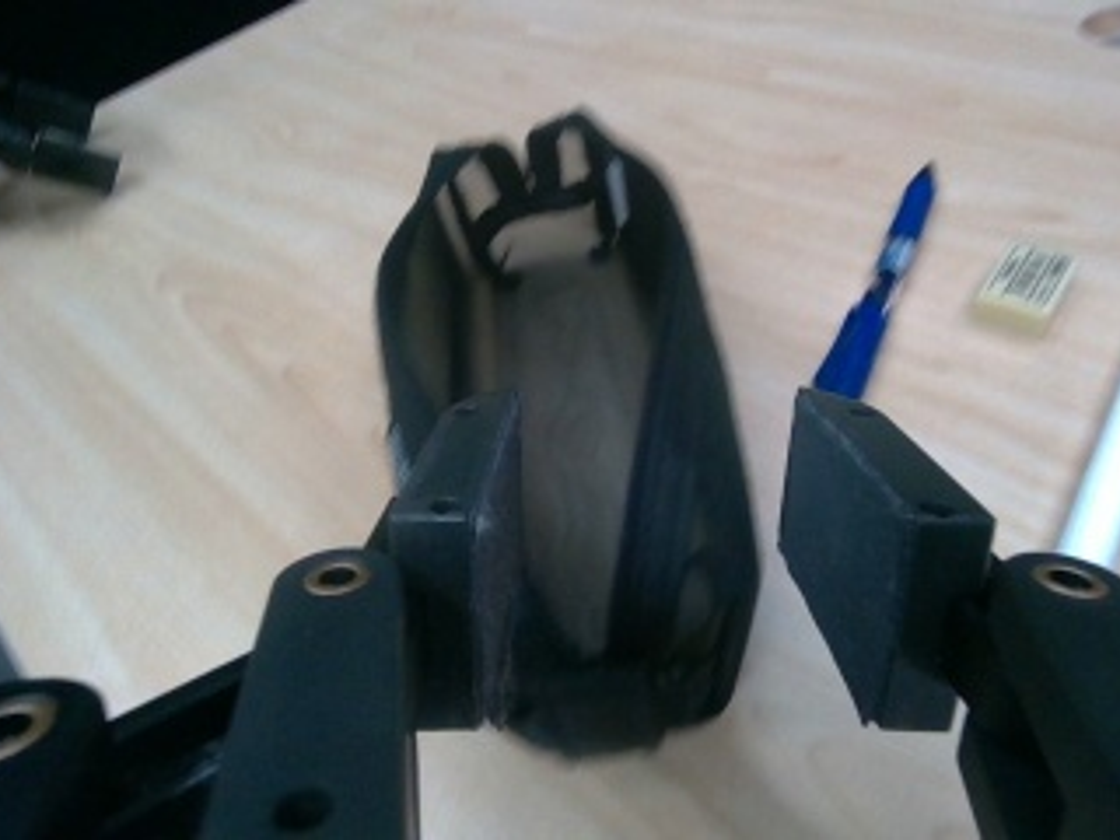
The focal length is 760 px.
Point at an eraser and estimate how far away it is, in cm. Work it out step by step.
Position in the image: (1020, 292)
Edges: (996, 272), (1058, 303)
Span in the image = √((1058 - 996)² + (303 - 272)²) = 69 px
Physical span ≈ 2.1 cm
Depth = focal length × physical span / span in the image = 760 × 2.1 / 69 = 23.1 cm
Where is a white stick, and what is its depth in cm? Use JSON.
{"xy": [1107, 491], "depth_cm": 19.7}
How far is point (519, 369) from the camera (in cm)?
27.7
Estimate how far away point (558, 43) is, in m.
0.47
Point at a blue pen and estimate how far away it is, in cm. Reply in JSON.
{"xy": [841, 376], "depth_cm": 24.1}
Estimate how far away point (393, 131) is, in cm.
42.7
